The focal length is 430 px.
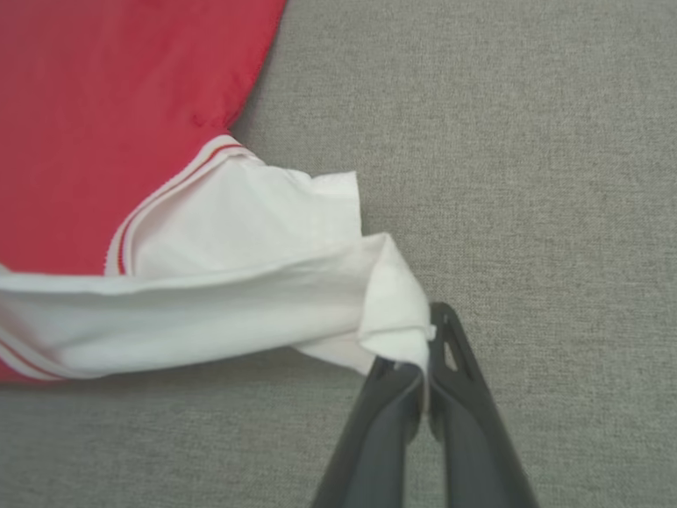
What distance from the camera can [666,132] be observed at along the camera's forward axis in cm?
17.3

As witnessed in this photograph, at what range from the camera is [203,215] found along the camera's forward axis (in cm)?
17.9

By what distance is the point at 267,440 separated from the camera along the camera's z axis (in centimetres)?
15.8

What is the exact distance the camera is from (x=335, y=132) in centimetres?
21.2

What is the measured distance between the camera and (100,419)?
0.177 m

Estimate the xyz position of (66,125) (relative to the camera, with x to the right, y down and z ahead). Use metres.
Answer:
(-0.143, -0.067, 0.252)

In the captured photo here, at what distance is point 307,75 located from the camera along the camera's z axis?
0.772ft

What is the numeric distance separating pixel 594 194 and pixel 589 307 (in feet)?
0.167

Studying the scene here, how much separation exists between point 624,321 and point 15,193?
28.5 cm

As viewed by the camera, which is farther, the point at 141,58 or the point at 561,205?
the point at 141,58

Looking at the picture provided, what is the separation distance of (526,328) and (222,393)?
117 millimetres

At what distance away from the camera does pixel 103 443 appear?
17.3 cm

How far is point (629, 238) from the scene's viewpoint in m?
0.155

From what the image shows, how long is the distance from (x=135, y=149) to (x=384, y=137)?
123 mm

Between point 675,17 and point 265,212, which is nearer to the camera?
point 265,212

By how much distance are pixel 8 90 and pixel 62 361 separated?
0.630 feet

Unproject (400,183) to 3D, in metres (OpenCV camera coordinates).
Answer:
(0.028, -0.031, 0.190)

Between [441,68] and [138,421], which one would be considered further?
[441,68]

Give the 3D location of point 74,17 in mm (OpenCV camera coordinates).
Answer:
(-164, -148, 297)

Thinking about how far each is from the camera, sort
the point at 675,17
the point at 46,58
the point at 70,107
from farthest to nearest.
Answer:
the point at 46,58 > the point at 70,107 > the point at 675,17

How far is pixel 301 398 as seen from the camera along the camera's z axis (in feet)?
0.526

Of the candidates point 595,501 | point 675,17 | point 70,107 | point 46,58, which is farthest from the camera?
point 46,58

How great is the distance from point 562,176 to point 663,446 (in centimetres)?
11.0
